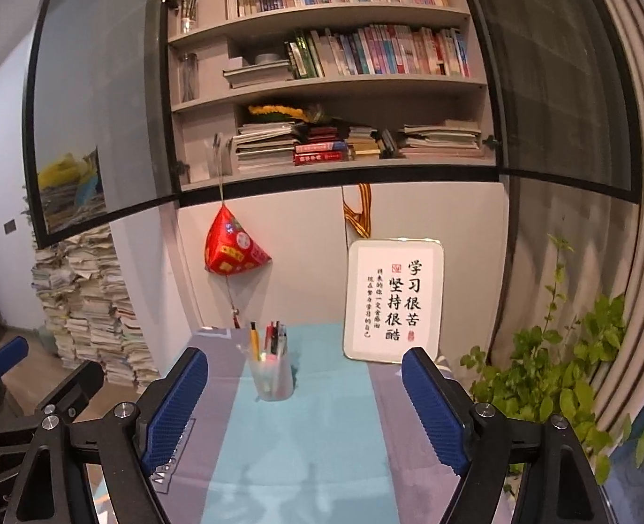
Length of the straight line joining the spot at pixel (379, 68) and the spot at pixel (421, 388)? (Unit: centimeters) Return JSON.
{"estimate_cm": 100.1}
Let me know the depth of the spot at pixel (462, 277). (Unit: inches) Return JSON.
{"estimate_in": 34.3}
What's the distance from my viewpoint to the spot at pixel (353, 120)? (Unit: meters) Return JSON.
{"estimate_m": 0.966}
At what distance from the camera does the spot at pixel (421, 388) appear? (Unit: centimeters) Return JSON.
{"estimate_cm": 9.9}
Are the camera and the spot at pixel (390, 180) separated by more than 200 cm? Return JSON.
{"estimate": false}
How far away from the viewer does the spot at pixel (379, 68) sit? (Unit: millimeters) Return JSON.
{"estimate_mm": 800}
